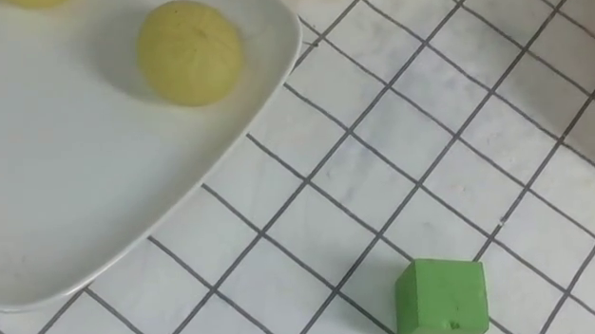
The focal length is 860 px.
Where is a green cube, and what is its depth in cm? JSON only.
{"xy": [438, 286], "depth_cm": 40.5}
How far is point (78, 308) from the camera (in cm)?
40.9
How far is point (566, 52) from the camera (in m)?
0.52
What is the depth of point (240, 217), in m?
0.44
